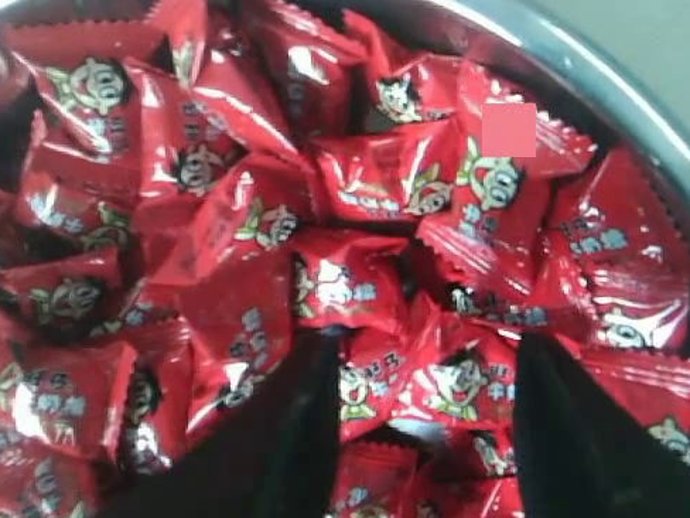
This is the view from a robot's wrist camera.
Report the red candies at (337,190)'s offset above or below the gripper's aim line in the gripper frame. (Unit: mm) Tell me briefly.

Move 19 mm up.

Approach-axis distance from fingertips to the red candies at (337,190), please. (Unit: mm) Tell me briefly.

Roughly 45 mm.

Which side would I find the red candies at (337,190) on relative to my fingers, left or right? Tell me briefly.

Left, as far as I can tell.

